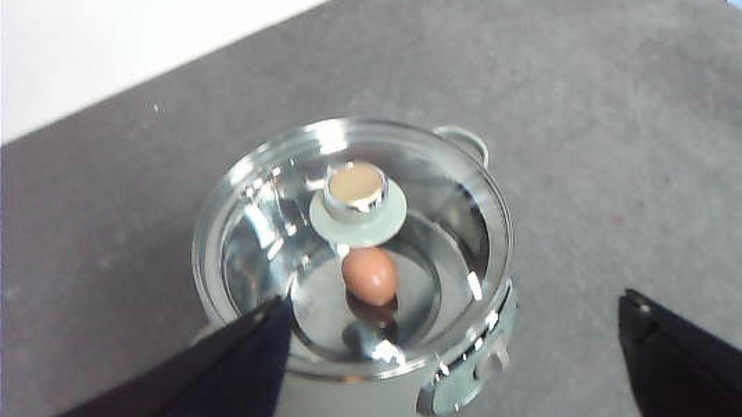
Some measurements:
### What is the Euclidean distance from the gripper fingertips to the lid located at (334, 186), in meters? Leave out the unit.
0.328

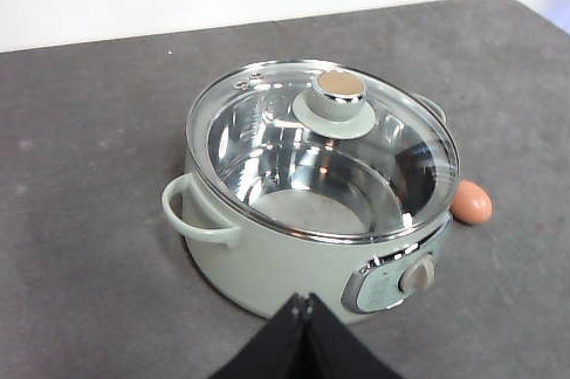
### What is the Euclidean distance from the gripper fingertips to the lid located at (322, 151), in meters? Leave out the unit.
0.446

